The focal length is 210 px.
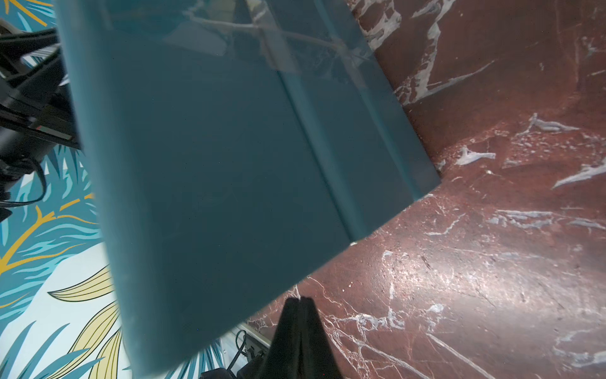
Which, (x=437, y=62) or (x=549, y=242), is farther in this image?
(x=437, y=62)

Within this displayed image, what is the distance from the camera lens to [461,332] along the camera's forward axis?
20.2 centimetres

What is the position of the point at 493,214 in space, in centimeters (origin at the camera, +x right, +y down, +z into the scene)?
(16.0, 2.2, 17.3)

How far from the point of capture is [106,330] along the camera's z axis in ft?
1.75

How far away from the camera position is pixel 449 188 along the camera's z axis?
0.629ft

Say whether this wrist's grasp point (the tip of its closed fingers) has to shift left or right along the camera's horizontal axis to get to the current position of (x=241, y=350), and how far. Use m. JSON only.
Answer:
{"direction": "left", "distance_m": 0.140}

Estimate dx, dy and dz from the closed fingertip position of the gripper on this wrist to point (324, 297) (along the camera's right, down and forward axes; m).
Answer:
(0.041, 0.108, 0.232)

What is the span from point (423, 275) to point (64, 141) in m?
0.41

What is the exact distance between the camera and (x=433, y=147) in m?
0.20

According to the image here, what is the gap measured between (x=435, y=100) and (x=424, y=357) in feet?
0.81

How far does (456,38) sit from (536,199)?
13.0 cm

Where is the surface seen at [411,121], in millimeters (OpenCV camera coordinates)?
(110, -58, 206)

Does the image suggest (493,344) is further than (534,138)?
Yes

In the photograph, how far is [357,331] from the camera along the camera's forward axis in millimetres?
291

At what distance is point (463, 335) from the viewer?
0.20 metres

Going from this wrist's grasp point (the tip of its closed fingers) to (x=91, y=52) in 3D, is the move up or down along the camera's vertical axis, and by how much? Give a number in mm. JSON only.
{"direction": "up", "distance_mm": 85}

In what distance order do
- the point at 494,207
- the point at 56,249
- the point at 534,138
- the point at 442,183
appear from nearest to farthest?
the point at 534,138
the point at 494,207
the point at 442,183
the point at 56,249

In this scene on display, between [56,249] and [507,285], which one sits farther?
[56,249]

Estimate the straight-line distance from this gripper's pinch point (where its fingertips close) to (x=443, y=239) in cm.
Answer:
17.4

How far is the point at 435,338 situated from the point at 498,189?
0.15 meters

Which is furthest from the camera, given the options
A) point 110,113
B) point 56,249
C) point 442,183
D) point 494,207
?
point 56,249

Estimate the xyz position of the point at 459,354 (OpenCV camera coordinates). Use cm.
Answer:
(15.7, 15.2, 20.6)

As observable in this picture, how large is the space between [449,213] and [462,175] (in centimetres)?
3.4

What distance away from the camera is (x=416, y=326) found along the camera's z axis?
232 mm

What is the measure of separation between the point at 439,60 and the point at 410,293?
0.704ft

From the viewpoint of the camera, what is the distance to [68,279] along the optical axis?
49.7cm

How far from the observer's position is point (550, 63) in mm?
141
